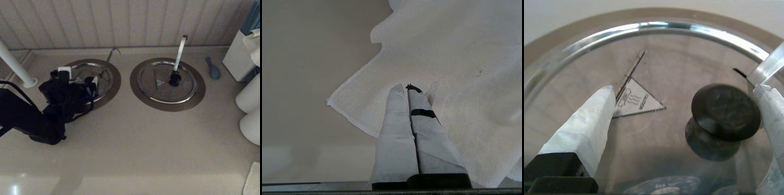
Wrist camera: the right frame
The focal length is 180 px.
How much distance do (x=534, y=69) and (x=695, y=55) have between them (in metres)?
0.15

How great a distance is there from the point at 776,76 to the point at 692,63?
8.3 cm

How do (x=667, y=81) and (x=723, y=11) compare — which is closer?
(x=667, y=81)

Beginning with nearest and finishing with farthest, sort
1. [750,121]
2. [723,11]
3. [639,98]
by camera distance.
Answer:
[750,121], [639,98], [723,11]

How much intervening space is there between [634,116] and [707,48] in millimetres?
113

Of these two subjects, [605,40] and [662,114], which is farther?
[605,40]

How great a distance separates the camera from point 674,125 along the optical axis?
13.7 cm

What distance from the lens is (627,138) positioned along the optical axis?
0.13 meters

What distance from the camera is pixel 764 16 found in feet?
0.73

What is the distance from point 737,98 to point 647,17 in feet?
0.51

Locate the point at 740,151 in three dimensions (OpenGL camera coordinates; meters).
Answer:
(0.062, -0.039, -0.125)

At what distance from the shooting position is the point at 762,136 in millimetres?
131

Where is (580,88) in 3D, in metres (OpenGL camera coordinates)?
(-0.061, 0.008, -0.161)

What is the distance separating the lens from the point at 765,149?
125 millimetres

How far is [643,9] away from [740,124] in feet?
0.62

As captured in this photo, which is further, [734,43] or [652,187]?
[734,43]

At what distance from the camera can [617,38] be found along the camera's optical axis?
20.2cm

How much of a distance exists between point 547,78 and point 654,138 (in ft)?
0.35

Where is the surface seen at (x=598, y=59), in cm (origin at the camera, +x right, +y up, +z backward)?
(-5.3, 3.7, -18.3)

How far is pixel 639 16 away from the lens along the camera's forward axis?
224 mm

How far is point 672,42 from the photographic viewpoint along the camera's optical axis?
20.1cm

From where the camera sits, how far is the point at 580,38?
0.20 meters

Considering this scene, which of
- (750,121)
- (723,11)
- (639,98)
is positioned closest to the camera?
(750,121)
